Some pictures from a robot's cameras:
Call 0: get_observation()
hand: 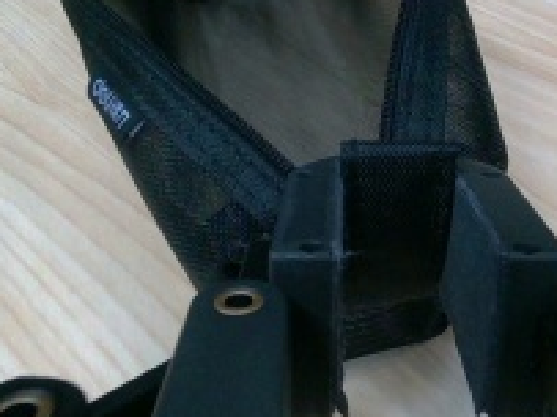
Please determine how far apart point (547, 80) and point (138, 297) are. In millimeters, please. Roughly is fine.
It comes to 166 mm.
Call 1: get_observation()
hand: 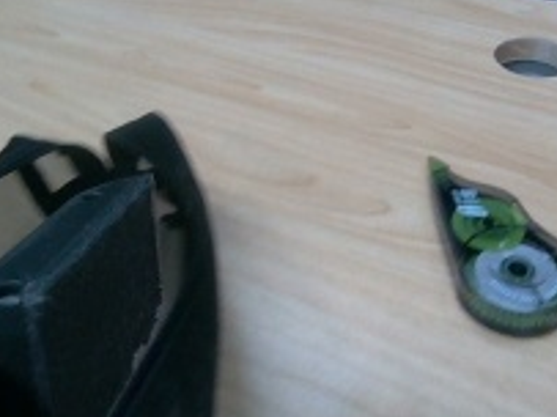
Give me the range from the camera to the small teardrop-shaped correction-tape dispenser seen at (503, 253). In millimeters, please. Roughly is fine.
It's 235 mm away.
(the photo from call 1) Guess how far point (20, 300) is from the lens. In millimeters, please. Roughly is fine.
Somewhere near 65 mm.
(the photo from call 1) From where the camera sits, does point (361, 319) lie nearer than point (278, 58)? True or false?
True.
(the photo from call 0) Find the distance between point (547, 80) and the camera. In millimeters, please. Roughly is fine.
217 mm or so.
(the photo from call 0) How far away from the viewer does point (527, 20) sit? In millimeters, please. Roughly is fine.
About 241 mm from the camera.
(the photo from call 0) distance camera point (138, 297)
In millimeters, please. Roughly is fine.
The camera is 181 mm from point (138, 297).
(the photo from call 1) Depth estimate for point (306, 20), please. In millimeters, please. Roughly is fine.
About 425 mm.
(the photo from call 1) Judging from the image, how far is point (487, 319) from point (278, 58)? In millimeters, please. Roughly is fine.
Straight line: 232 mm.
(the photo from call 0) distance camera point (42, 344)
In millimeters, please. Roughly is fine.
Roughly 176 mm from the viewpoint.
